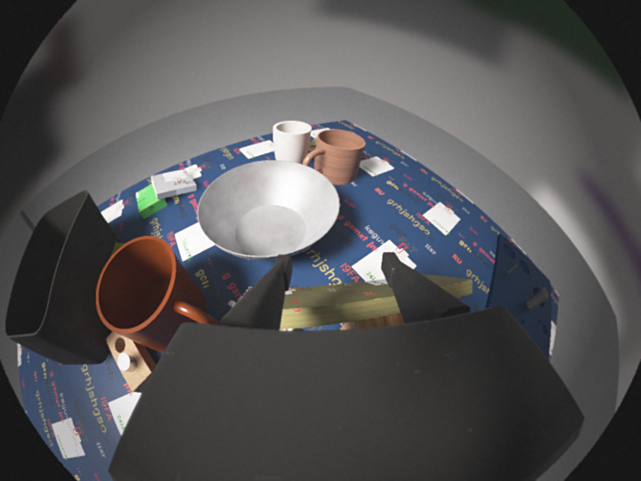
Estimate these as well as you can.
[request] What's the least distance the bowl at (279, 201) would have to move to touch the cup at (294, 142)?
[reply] approx. 6.7 centimetres
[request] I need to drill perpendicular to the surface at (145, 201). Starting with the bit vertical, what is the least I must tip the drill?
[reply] approx. 1 degree
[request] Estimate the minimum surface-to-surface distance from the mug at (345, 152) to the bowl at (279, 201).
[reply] approx. 2.4 centimetres
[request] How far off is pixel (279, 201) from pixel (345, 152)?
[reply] approx. 12.4 centimetres
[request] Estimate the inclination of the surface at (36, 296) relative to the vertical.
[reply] approx. 0 degrees
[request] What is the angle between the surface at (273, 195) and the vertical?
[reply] approx. 37 degrees
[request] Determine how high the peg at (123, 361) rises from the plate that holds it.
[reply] approx. 1.2 centimetres
